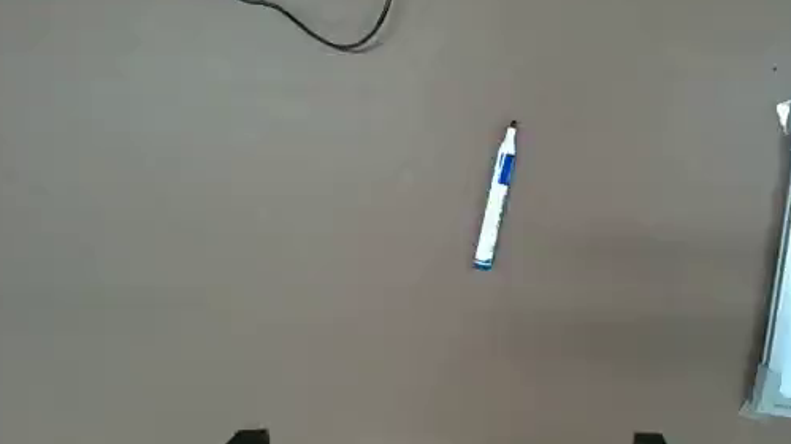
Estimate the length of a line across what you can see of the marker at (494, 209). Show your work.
True size ≈ 13.5 cm
Opposite edges: (481, 268), (514, 121)
Apparent size = √((514 − 481)² + (268 − 121)²) = 151 px
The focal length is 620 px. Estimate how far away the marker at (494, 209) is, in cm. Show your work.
Depth = focal length × true size ÷ apparent size = 620 × 13.5 ÷ 151 = 55.4 cm
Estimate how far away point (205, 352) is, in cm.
57.4
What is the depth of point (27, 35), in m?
0.536
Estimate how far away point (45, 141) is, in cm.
54.7
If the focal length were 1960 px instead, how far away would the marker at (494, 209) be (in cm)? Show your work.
Depth = focal length × true size ÷ apparent size = 1960 × 13.5 ÷ 151 = 175.2 cm
